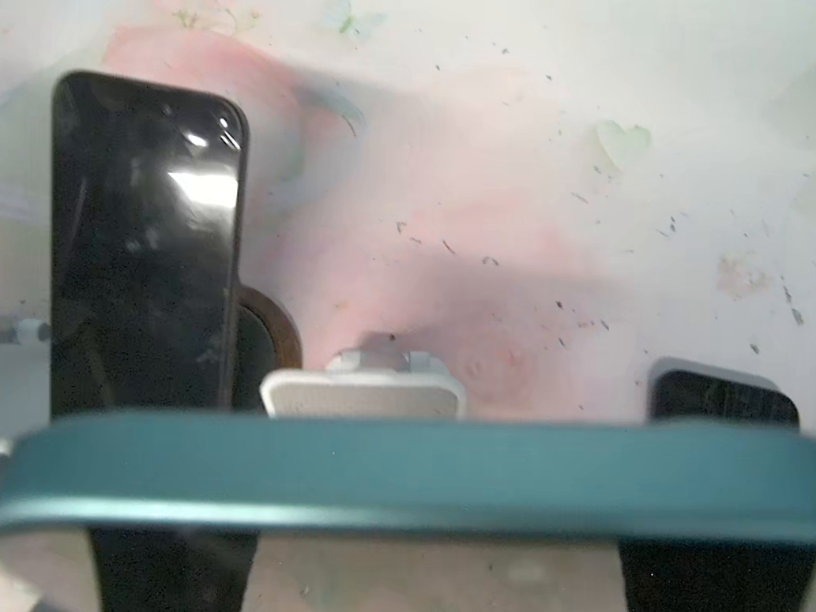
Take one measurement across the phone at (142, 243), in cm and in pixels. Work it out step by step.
Actual span: about 7.3 cm
Edge pixels: (54, 243), (238, 244)
Apparent span = sqrt((238 - 54)^2 + (244 - 243)^2) = 184 px
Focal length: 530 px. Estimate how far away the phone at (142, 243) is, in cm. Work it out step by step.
Distance = focal length * actual span / apparent span = 530 * 7.3 / 184 = 21.0 cm
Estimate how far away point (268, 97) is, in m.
0.35
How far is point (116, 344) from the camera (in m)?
0.21
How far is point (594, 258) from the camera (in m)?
0.31
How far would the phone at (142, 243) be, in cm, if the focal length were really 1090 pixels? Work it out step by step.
Distance = focal length * actual span / apparent span = 1090 * 7.3 / 184 = 43.2 cm
